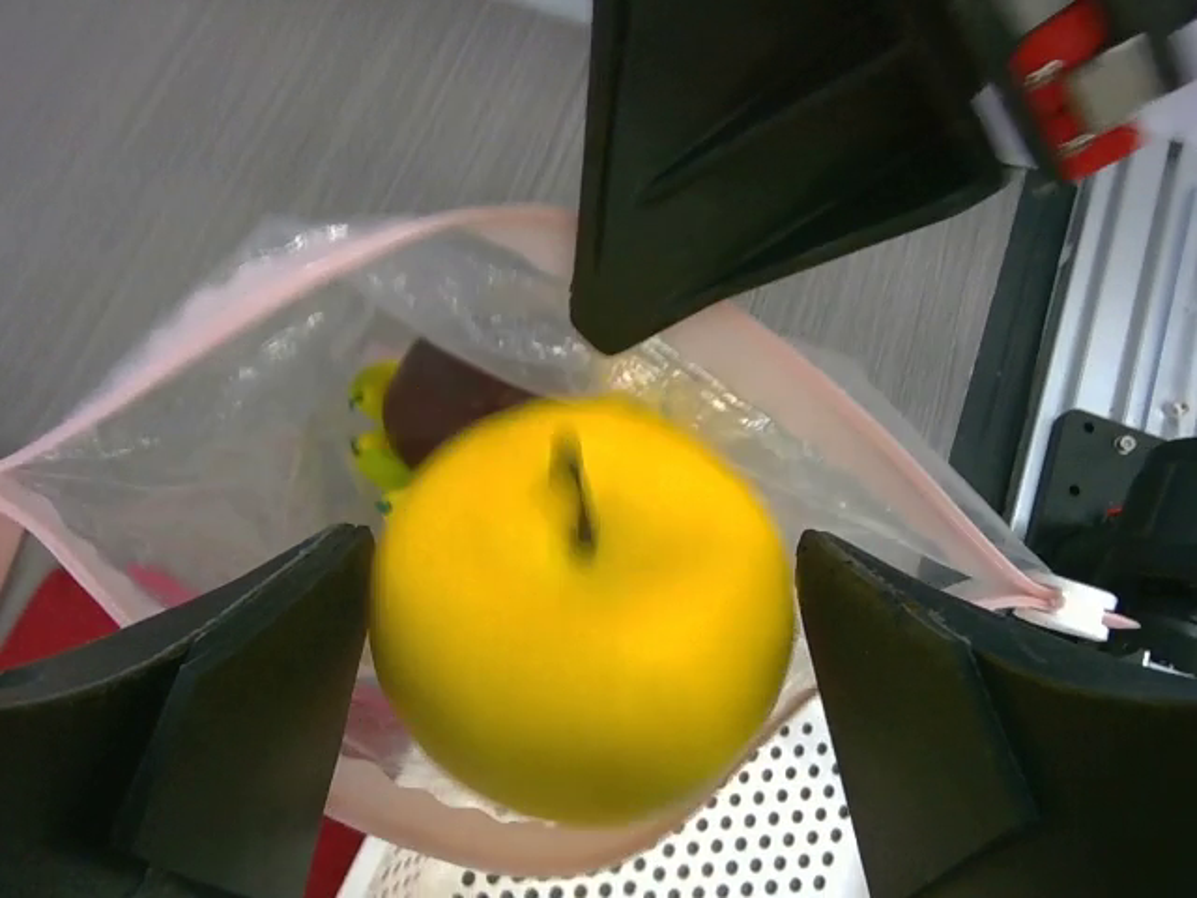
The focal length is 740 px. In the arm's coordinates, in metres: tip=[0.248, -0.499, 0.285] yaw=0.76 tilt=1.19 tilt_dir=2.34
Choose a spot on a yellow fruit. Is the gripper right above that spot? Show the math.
Yellow fruit: at (588, 681)
Going straight down, the gripper lands at: (583, 543)
Error right in the image ≈ 0.001 m
Error up in the image ≈ -0.028 m
Image right, in the arm's axes = (cos(yaw), sin(yaw)) = (cos(0.76), sin(0.76)) = (0.725, 0.689)
Image up, in the arm's axes = (-sin(yaw), cos(yaw)) = (-0.689, 0.725)
Move = error right * image right + error up * image up = 0.001 * (0.725, 0.689) + (-0.028) * (-0.689, 0.725) = (0.020, -0.020) m
Goal = tip + move = (0.248, -0.499) + (0.020, -0.020) = (0.268, -0.519) m
Length of the move = sqrt(0.020^2 + (-0.020)^2) = 0.028 m
Lined up (within 0.02 m)? 0.028 >= 0.02, so no
